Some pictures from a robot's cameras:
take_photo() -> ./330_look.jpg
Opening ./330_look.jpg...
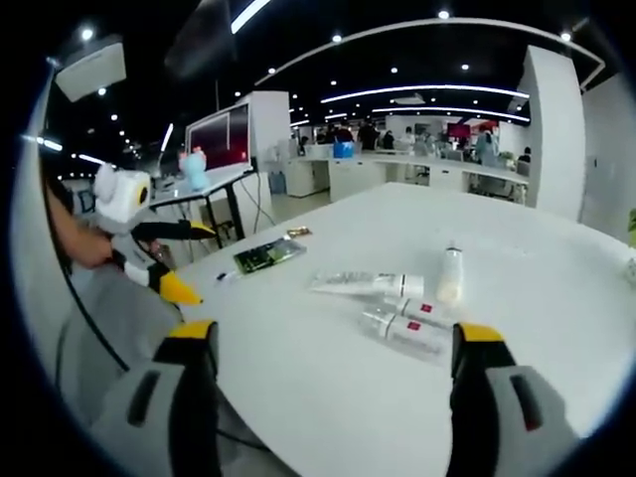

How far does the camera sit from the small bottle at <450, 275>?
29 centimeters
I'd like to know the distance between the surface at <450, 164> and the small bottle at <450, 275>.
257 centimeters
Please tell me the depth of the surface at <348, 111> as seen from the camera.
499 centimeters
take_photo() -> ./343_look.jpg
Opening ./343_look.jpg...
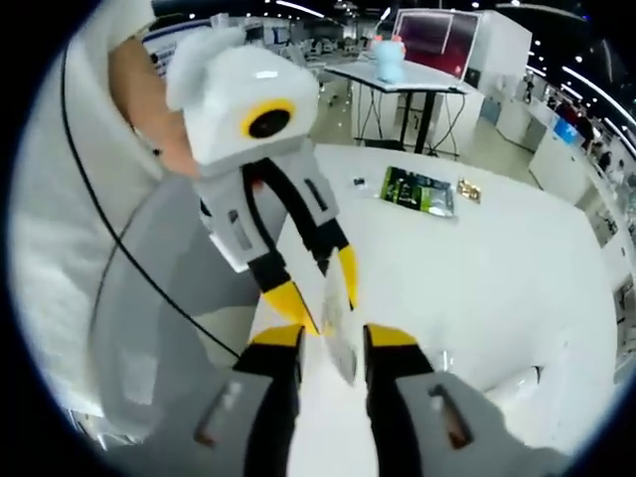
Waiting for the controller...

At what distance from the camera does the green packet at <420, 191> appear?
38 centimeters
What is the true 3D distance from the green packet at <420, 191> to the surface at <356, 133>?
167 centimeters
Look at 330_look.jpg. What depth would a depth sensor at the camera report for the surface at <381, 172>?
278 centimeters
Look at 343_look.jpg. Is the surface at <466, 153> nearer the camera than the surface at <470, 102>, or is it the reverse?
the surface at <470, 102>
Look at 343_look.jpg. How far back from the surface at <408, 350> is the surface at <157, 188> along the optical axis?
11 centimeters
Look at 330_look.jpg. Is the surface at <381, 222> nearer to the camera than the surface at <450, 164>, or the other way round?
the surface at <381, 222>
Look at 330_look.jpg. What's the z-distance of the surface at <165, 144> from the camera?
330 centimeters
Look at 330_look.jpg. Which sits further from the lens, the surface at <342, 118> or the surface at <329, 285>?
the surface at <342, 118>
